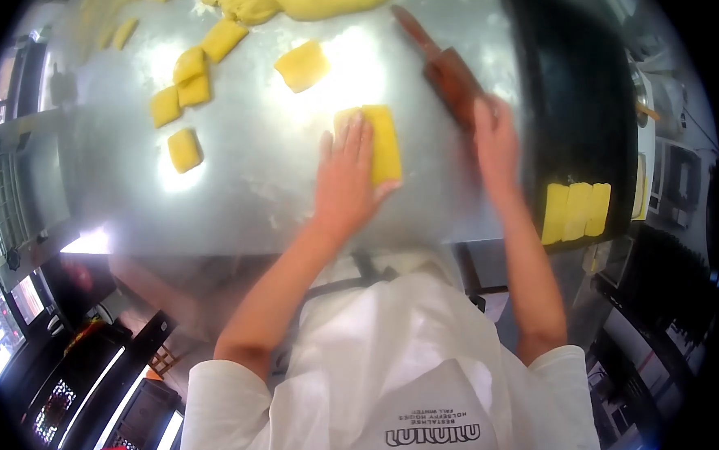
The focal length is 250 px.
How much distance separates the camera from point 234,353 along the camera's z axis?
294 mm

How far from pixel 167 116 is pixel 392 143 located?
41.3 centimetres

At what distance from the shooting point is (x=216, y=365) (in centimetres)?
22.8

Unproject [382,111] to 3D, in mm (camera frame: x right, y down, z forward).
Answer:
(36, -174, 355)

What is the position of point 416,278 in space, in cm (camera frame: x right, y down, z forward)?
(7.5, 6.9, 31.5)

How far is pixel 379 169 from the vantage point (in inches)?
14.41

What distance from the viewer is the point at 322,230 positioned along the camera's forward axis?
350 mm

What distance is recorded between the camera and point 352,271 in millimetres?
403

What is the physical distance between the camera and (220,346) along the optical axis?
0.293 metres

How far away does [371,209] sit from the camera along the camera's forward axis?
1.214 feet

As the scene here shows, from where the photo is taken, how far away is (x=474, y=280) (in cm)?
79.1

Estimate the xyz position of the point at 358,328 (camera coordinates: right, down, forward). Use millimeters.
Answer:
(0, 114, 258)

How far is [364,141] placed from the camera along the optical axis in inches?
14.02
